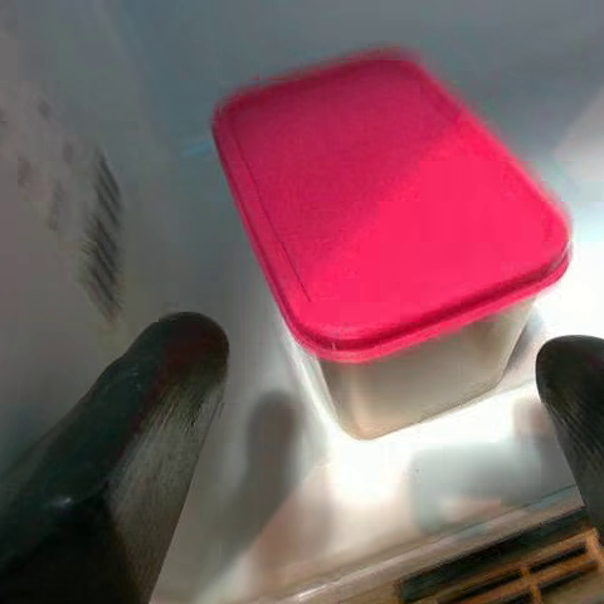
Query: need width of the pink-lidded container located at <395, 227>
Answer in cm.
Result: Best guess: 5.5 cm.
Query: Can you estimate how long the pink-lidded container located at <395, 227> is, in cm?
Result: It's about 9.5 cm long.
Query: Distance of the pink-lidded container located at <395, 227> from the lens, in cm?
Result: I'd estimate 9.9 cm.
